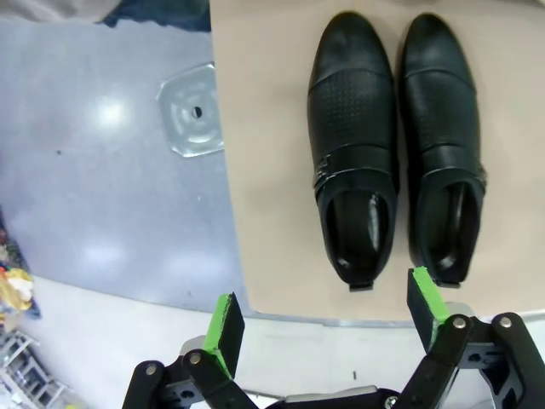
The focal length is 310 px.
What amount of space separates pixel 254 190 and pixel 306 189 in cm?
6.4

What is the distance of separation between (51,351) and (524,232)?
13.572 feet

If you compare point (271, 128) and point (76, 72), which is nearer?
point (271, 128)

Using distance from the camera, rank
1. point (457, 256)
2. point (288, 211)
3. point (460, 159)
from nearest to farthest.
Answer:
point (460, 159) < point (457, 256) < point (288, 211)

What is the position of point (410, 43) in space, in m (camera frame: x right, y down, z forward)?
(0.129, -0.172, 0.247)

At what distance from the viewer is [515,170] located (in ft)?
0.92

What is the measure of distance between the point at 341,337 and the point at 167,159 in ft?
4.30

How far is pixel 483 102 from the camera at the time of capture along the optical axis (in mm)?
265

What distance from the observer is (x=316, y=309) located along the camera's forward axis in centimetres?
41.7

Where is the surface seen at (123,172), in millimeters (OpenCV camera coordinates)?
(-822, -248, 1476)

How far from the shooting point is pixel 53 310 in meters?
2.24

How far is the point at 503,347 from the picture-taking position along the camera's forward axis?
0.246 ft

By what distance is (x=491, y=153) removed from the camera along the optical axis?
0.930 ft

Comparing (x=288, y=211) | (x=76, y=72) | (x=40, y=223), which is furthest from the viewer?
(x=40, y=223)

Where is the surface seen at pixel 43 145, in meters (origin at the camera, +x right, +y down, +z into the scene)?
(-1.519, -0.478, 1.536)

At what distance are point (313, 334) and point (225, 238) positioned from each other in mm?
734

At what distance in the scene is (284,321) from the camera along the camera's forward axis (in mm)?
1643

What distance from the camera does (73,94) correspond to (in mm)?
1348

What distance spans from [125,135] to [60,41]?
78.0cm

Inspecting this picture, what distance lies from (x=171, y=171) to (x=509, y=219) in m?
1.38

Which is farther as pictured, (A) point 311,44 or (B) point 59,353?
(B) point 59,353

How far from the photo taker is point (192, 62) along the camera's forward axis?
46.10 inches

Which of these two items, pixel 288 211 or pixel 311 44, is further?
pixel 288 211
